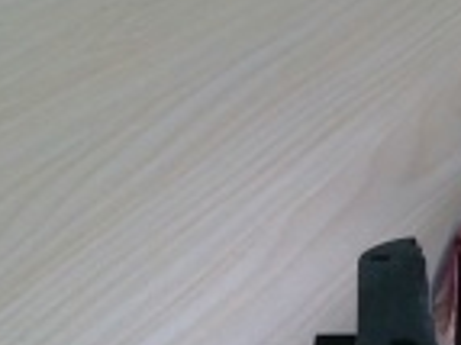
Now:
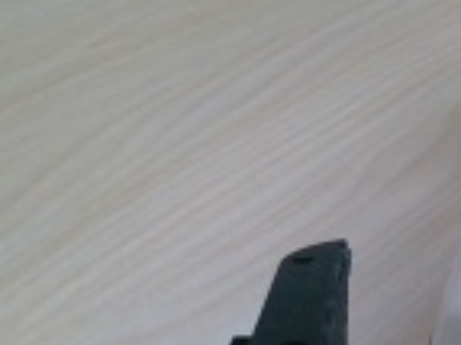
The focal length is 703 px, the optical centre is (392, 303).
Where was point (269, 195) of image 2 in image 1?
[176, 271]
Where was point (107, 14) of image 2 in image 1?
out of view
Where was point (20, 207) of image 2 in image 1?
out of view
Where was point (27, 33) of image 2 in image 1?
out of view
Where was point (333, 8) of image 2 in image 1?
[244, 44]
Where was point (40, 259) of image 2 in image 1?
out of view
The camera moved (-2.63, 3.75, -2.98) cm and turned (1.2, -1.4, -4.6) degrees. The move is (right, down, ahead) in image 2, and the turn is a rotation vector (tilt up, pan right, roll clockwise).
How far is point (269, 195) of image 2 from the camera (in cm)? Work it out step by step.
In image 1: (176, 271)
Lens distortion: small
Corrected for the turn = (176, 271) rotated by (-1.2, 1.4, 4.6) degrees = (197, 270)
Parallax in y = 270 − 195 = 75 px
Pixels from centre = 270 − 303 = -33 px
Depth = (focal length × move down − pixels from centre × move ahead) ÷ parallax = (703 × 3.75 − (-33) × (-2.98)) ÷ 75 = (2636.25 − 98.34) ÷ 75 = 2537.91 ÷ 75 = 33.8 cm
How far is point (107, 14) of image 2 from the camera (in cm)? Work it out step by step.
In image 1: out of view, so can't triangulate
Depth by eye ≈ 40.1 cm
